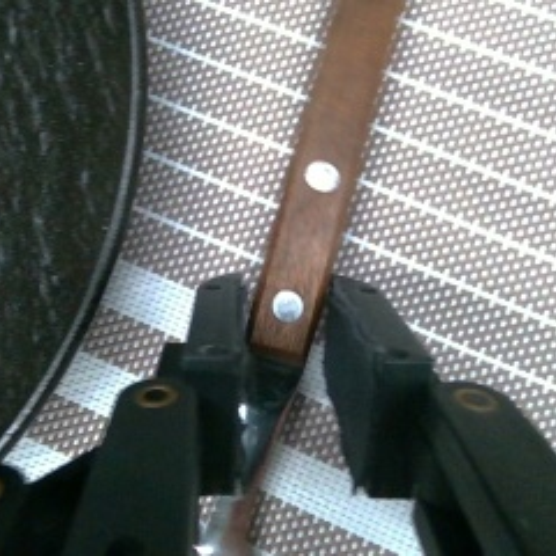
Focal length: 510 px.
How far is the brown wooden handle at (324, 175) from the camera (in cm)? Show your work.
Actual size ~ 1.2 cm
Edges: (291, 166), (356, 184)
Size in the image = sqrt((356 - 291)**2 + (184 - 166)**2) = 67 px
Depth = focal length * actual size / size in the image = 510 * 1.2 / 67 = 9.1 cm
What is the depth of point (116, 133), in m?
0.094
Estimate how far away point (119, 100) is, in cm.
9.5
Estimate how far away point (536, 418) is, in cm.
10.9
